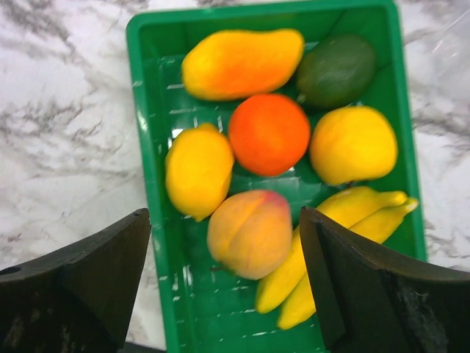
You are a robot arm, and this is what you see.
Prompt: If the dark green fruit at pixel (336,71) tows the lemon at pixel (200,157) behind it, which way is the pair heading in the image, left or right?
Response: Right

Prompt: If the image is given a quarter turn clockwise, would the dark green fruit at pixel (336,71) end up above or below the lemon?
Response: Below

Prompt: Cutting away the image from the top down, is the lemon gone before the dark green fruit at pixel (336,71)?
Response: No

